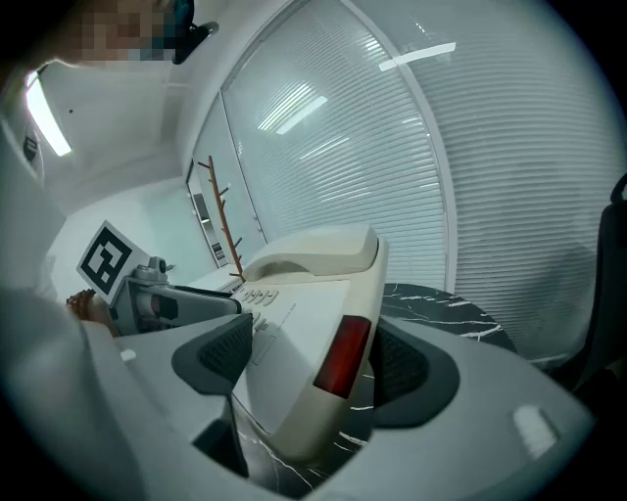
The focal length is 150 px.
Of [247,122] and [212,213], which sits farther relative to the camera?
[212,213]

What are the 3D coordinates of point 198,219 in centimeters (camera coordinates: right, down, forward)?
(-207.0, -52.1, 225.8)

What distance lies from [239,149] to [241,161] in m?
0.095

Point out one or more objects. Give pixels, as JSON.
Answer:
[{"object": "red side panel", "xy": [343, 353]}]

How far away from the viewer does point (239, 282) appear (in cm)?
127.8

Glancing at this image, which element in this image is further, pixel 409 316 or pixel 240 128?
pixel 240 128

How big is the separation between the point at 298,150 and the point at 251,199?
53.5 centimetres

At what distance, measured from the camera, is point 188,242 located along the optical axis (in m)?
2.145

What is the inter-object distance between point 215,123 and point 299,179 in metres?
1.117

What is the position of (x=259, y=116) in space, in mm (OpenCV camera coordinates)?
(-325, -793, 687)

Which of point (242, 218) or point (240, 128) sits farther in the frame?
point (242, 218)

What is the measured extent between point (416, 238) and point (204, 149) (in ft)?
6.502

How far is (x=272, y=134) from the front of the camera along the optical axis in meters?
0.691

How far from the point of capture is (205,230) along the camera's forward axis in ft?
7.707

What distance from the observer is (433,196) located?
0.417 m

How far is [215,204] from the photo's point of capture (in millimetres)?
1466

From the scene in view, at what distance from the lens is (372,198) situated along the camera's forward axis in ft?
1.827

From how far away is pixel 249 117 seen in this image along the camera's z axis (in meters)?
0.726
